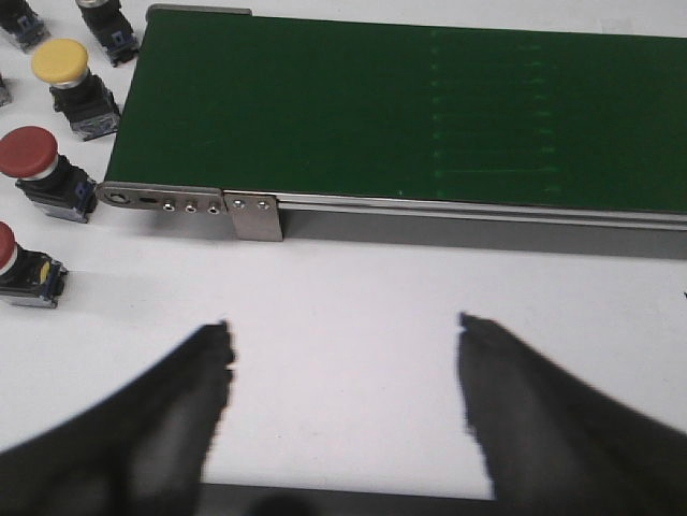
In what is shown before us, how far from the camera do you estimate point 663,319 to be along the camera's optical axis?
0.378 m

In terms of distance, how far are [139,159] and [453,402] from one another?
0.261 metres

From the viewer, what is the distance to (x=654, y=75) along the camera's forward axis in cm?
38.0

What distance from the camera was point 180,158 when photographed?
345 mm

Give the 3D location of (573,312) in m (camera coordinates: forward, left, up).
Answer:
(0.379, -0.164, -0.056)

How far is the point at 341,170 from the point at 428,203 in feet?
0.198

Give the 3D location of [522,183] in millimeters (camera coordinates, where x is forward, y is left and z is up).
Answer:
(341, -115, 33)

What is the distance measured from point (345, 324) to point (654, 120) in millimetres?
255

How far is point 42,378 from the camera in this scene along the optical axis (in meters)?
0.353

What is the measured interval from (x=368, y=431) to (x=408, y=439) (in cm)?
2.6

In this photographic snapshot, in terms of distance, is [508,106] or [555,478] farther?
[508,106]

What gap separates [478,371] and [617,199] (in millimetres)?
281

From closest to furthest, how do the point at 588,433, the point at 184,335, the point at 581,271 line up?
the point at 588,433, the point at 184,335, the point at 581,271

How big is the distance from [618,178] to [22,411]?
415 millimetres

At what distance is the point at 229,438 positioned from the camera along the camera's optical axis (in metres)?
0.340

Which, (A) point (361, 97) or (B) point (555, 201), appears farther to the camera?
(A) point (361, 97)

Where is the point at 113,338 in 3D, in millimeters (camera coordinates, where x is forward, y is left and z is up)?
(365, 159, -71)

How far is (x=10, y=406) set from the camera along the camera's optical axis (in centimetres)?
34.5

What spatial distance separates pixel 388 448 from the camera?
1.115 feet

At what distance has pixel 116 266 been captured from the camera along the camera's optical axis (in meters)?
0.386

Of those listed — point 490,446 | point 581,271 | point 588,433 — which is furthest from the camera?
point 581,271

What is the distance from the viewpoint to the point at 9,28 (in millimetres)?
443
